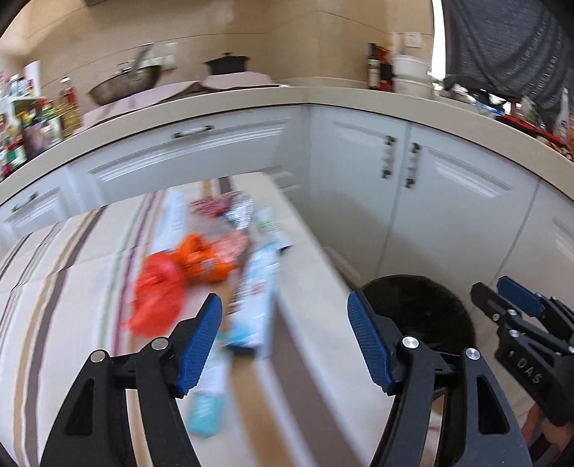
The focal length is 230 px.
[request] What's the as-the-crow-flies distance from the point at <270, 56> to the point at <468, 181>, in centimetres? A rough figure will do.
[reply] 112 centimetres
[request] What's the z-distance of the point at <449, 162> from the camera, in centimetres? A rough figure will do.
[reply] 41 centimetres
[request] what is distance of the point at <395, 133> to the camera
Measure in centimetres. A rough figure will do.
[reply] 50 centimetres
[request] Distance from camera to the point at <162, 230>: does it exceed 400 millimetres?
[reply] no
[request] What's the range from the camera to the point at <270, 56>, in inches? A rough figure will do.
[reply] 38 inches
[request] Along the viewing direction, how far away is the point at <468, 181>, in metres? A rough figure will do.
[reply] 0.38 metres
